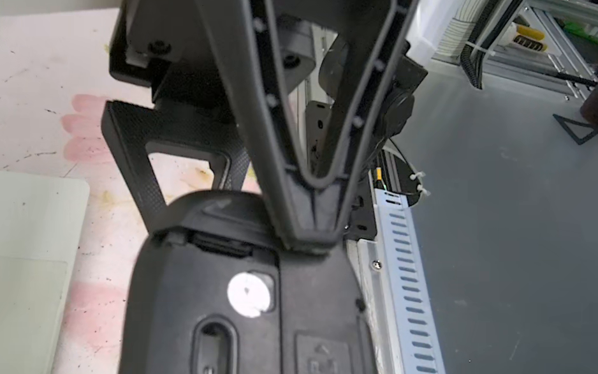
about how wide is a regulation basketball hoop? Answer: a regulation basketball hoop is 18 inches across on the inside, or about 46 cm.
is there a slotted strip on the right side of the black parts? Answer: yes, there is
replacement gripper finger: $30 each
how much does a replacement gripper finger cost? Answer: it costs $30.
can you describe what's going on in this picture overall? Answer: it's a close-up of black plastic parts, with a v-shaped piece reaching down from the top toward a rounded black object. on the left is a pale surface with pinkish stains, and on the right there's a strip with slots beside a big grey area. some metal framing shows in the top right corner.
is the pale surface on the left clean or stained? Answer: it's stained, with pinkish smudges on it.
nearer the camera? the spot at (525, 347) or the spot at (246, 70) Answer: The spot at (246, 70).
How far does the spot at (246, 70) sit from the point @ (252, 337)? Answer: 0.055 m.
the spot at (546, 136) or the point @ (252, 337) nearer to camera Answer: The point @ (252, 337).
